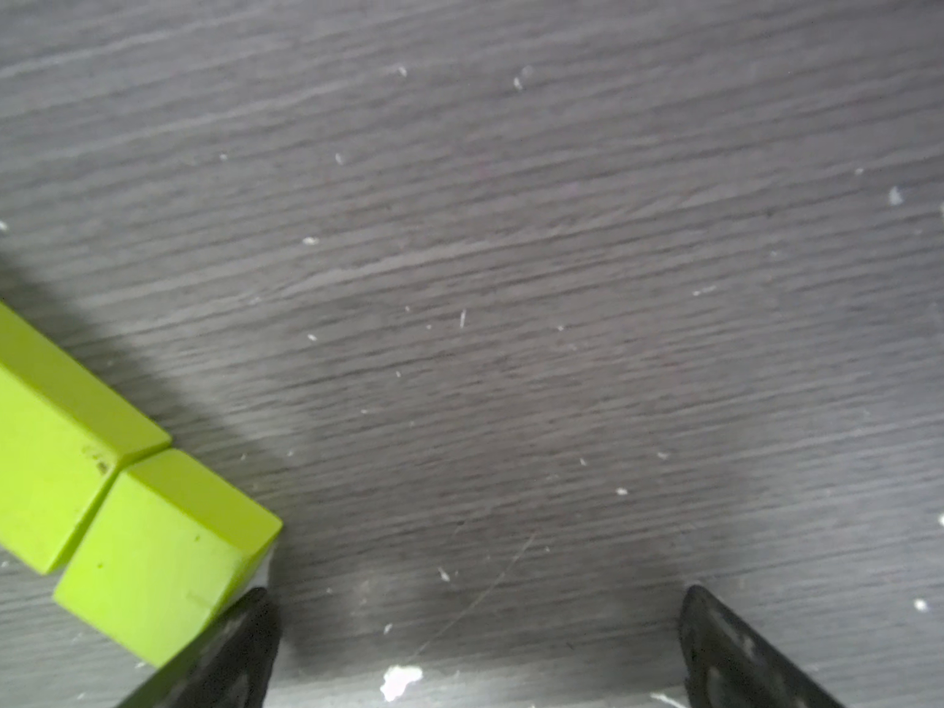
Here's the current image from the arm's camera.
[request] Needed: the hand-frame displacement taking the fingertips to the small end block at pixel (165, 553). No need to be exact.
[reply] left by 6cm, up by 2cm and back by 1cm
